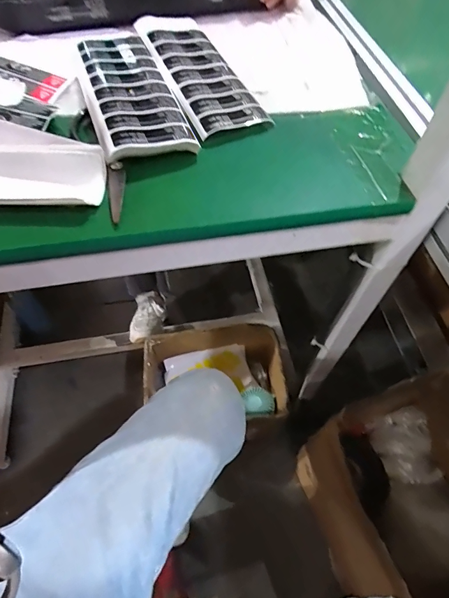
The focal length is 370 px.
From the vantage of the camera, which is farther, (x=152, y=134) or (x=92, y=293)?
(x=92, y=293)

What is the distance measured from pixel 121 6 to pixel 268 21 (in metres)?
0.212

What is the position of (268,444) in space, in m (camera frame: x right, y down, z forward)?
(0.117, 0.390, 1.004)

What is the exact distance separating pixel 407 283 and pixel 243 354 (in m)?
0.523

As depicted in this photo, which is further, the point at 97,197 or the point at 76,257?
the point at 97,197

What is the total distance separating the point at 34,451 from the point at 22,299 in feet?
1.427

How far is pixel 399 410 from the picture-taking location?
87.7 cm

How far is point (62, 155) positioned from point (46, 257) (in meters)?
0.102

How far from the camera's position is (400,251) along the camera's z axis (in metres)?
0.443

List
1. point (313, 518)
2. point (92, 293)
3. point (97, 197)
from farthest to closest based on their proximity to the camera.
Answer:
point (92, 293)
point (313, 518)
point (97, 197)

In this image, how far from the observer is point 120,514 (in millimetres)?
396

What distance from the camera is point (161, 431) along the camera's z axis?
44.0cm

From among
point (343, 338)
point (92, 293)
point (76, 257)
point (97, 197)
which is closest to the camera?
point (76, 257)

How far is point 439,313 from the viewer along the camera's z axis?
1075 mm

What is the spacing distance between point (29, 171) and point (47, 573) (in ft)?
1.278

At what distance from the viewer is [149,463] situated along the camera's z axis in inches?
16.61

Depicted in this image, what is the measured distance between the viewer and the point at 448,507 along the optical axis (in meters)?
0.794

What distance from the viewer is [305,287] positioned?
1245mm

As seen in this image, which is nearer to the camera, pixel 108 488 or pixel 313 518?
pixel 108 488

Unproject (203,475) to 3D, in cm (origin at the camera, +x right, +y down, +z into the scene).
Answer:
(-2.5, 21.4, 45.1)

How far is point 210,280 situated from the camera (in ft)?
4.143

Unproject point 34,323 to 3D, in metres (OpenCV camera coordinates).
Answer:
(-0.615, 0.079, 1.206)

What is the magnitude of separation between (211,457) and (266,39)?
556 mm
